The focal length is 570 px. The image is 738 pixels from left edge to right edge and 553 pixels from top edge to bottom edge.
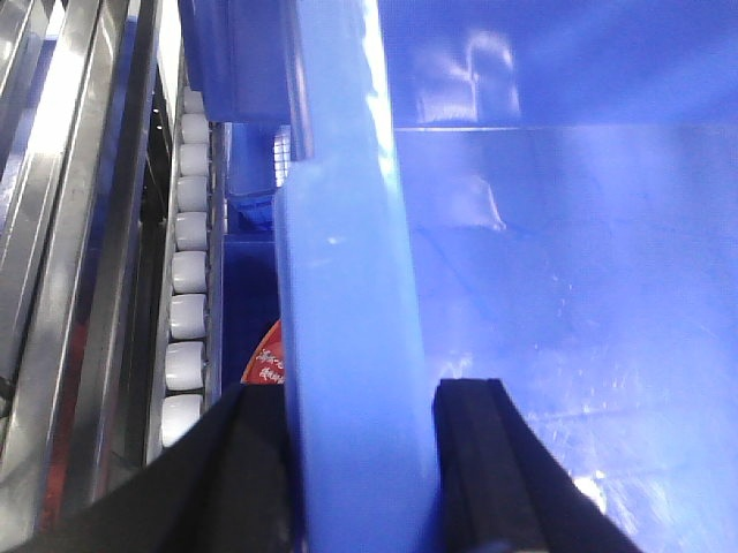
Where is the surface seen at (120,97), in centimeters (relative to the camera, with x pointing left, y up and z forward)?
(19.5, 13.0, 48.3)

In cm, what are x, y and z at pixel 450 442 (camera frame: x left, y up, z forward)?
(-1.5, -2.9, 8.5)

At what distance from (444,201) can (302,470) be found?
0.231 meters

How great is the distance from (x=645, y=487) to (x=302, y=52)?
0.267m

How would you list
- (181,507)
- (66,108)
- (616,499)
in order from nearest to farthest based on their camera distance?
(181,507) < (616,499) < (66,108)

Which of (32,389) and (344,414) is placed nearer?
(344,414)

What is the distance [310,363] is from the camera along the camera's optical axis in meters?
0.083

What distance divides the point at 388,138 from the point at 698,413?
267mm

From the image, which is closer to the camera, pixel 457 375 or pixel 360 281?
pixel 360 281

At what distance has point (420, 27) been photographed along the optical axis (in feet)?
0.826

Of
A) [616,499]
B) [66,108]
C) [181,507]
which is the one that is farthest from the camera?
[66,108]

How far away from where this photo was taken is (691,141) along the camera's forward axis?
0.331m

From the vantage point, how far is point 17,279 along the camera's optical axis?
36.4 cm

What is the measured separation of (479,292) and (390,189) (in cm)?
20.6

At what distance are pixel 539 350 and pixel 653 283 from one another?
0.077m

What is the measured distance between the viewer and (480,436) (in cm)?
8.6

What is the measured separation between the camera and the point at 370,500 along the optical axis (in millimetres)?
81

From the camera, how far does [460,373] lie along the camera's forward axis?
0.271m

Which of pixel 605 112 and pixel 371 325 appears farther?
pixel 605 112

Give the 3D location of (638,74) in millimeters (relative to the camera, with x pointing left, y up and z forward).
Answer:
(-142, 88, 284)

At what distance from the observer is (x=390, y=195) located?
3.51 inches

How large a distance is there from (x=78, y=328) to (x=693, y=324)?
36.2cm

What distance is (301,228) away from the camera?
0.087 m
